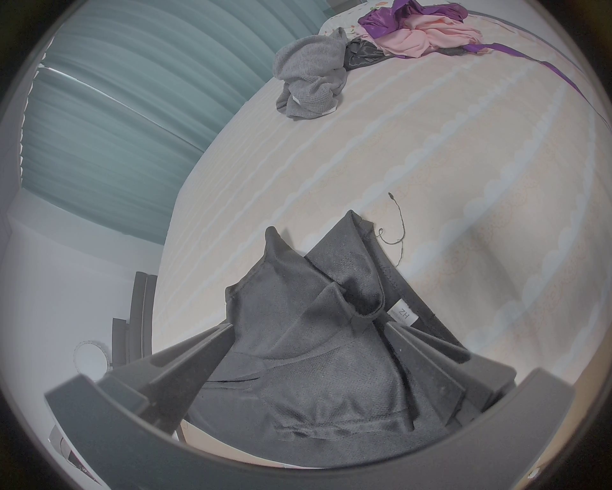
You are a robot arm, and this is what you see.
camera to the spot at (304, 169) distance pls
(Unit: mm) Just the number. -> 221
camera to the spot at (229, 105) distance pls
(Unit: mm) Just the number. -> 991
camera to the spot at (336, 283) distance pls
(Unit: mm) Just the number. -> 124
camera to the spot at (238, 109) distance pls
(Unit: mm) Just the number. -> 1044
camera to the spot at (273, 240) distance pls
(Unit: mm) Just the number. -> 187
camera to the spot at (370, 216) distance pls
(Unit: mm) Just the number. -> 147
